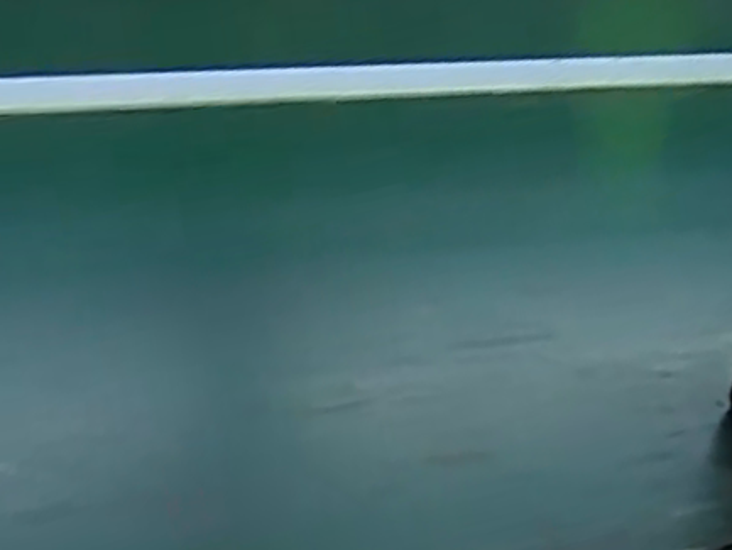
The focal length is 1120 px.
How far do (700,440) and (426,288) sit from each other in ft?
1.194

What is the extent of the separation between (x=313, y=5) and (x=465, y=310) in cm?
76.7

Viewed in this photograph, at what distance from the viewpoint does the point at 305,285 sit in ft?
3.471

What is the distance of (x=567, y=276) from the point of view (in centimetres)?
94.9

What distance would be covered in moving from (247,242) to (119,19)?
0.539 meters

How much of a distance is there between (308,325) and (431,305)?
12.6cm

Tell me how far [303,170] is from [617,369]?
0.453 metres

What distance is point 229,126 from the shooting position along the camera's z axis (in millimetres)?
1073

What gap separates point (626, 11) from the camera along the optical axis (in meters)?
1.651

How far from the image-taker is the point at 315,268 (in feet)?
3.491

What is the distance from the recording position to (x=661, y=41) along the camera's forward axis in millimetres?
1660

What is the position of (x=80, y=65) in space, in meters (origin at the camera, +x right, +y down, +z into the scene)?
(-0.370, -0.272, 1.461)

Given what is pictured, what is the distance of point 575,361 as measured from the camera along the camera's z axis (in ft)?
2.432

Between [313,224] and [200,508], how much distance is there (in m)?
0.283

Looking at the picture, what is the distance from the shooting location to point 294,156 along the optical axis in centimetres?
107.3

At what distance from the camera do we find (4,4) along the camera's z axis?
1.391 metres

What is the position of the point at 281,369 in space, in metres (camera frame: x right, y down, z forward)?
(-0.076, 0.086, 1.018)

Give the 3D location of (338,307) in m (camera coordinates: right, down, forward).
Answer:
(-0.024, 0.029, 1.013)
